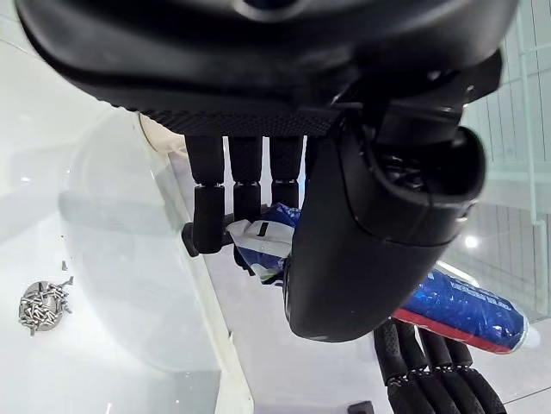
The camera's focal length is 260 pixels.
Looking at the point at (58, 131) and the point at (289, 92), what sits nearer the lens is the point at (289, 92).
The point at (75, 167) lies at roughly 37cm from the camera.
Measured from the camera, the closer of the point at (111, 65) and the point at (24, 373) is the point at (111, 65).
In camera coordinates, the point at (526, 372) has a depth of 62cm.
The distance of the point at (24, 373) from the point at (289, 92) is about 40cm.
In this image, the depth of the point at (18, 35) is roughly 21cm.
